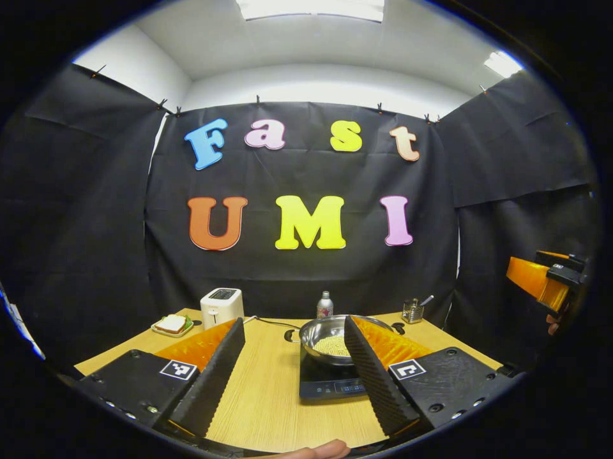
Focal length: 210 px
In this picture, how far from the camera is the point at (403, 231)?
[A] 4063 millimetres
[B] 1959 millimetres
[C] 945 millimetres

[C] 945 millimetres

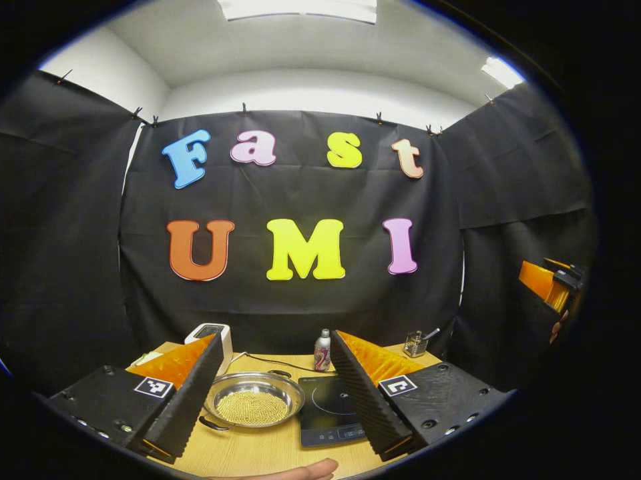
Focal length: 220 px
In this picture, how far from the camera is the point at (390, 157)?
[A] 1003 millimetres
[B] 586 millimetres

[A] 1003 millimetres

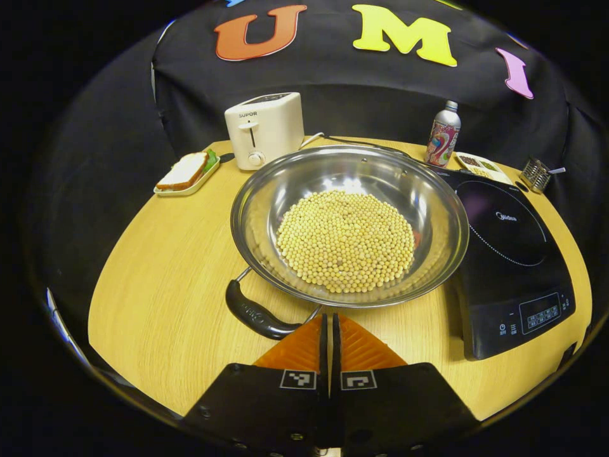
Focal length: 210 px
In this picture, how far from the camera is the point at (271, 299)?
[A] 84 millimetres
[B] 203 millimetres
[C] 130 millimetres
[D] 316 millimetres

[B] 203 millimetres

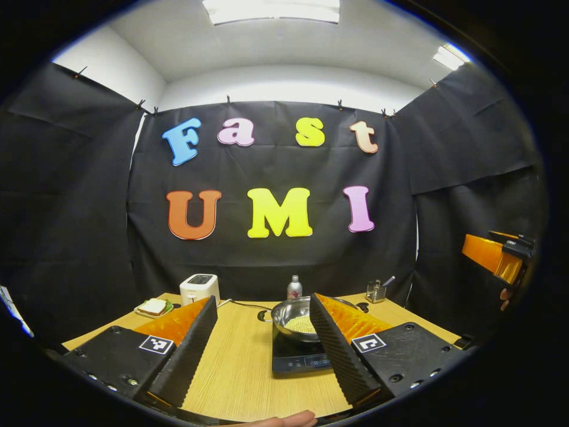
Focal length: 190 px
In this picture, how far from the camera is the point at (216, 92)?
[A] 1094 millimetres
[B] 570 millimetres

[A] 1094 millimetres

